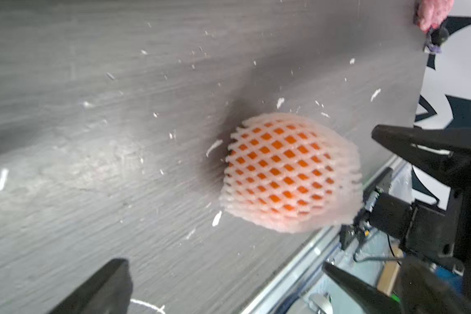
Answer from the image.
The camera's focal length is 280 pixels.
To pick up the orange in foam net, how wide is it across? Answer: 9.6cm.
